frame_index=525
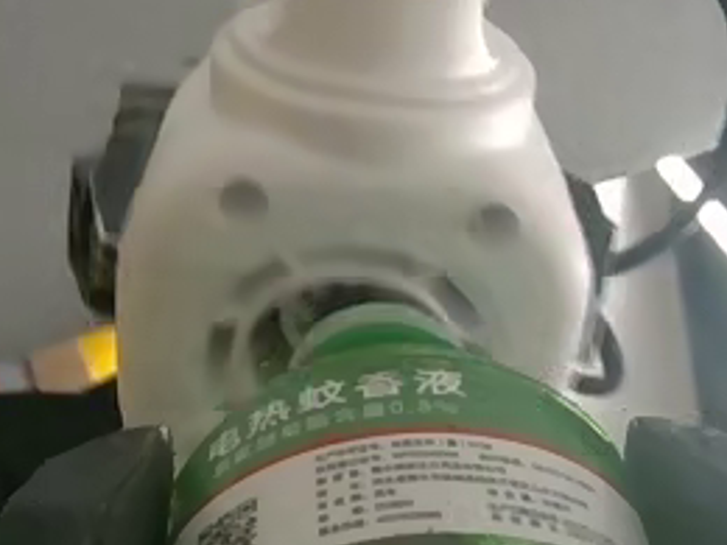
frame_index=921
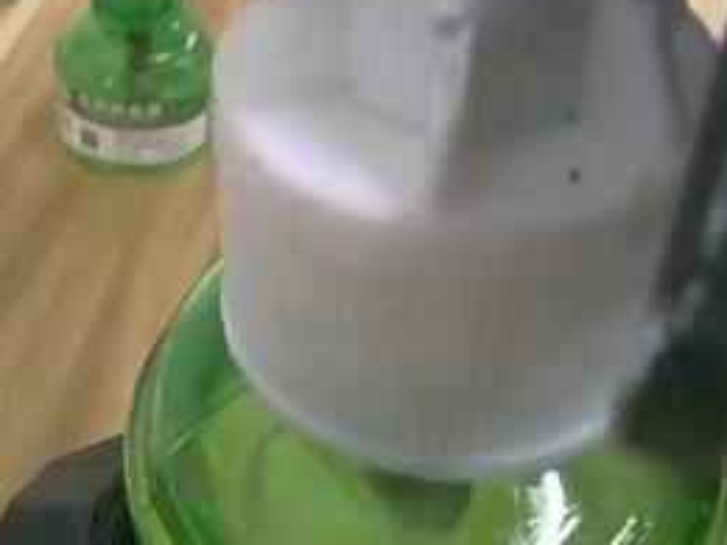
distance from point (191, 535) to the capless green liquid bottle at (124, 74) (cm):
23.1
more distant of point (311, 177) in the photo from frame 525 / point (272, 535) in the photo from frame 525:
point (311, 177) in the photo from frame 525
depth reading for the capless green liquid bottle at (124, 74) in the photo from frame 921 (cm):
28.4
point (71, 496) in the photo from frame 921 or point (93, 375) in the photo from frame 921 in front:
point (71, 496) in the photo from frame 921
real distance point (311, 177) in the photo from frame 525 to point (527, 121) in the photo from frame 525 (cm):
2.7
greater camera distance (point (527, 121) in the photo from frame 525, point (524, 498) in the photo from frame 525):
point (527, 121) in the photo from frame 525
